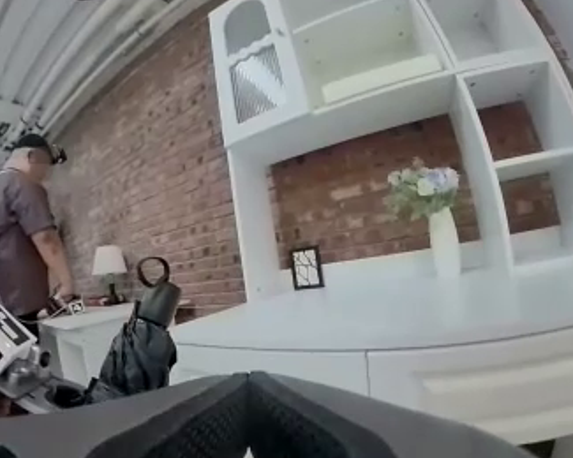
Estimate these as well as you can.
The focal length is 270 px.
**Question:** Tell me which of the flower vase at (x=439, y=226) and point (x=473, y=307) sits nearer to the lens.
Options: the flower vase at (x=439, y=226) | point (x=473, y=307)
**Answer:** point (x=473, y=307)

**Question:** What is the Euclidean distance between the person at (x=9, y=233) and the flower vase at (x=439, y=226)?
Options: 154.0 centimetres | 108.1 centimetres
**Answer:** 154.0 centimetres

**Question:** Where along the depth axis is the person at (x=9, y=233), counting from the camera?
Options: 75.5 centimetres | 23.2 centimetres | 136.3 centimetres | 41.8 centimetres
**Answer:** 75.5 centimetres

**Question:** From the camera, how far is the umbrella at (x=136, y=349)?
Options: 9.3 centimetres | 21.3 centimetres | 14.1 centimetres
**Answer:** 21.3 centimetres

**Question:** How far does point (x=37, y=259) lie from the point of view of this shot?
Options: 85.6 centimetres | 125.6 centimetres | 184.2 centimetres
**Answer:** 85.6 centimetres

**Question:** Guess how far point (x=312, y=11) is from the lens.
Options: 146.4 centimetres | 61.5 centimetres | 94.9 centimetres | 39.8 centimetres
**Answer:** 94.9 centimetres

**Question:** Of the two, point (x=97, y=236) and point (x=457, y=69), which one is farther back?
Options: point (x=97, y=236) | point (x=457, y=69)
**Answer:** point (x=97, y=236)

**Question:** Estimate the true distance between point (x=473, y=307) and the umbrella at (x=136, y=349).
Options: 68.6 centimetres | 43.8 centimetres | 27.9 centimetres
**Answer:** 43.8 centimetres

